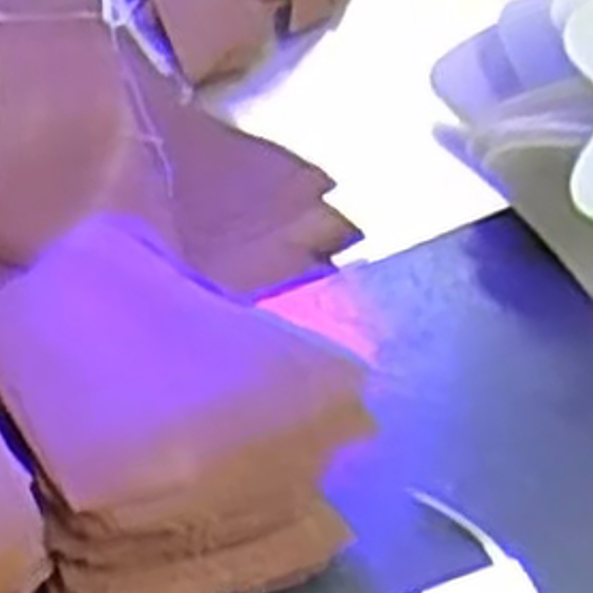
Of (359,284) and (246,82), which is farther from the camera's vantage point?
(246,82)

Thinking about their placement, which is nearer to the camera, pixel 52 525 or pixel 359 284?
pixel 52 525

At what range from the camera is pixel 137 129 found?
0.469 m

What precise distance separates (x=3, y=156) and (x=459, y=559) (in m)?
0.174

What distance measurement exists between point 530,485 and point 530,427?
0.060ft

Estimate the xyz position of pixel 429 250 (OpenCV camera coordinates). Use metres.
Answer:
(0.040, -0.014, 0.450)

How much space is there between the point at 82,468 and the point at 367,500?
3.62 inches

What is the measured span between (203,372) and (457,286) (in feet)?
0.355

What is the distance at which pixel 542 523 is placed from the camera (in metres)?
0.401

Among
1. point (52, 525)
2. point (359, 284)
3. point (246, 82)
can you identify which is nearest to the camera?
point (52, 525)

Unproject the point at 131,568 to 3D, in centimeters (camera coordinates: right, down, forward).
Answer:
(-4.0, 6.6, 36.2)

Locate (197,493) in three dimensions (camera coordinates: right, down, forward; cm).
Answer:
(-2.3, 4.6, 34.6)

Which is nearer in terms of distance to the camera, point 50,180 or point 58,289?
point 58,289

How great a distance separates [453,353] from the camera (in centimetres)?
43.3

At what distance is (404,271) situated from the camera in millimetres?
446

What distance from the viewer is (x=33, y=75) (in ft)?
1.461

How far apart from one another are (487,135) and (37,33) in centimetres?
13.8

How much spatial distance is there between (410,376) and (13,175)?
0.427 ft

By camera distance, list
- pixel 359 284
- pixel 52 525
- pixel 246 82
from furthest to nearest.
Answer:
pixel 246 82 > pixel 359 284 > pixel 52 525

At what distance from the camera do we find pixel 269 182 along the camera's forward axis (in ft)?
1.521

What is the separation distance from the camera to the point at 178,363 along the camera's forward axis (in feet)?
1.200

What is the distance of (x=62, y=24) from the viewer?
454mm

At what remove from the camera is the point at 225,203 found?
0.465 meters
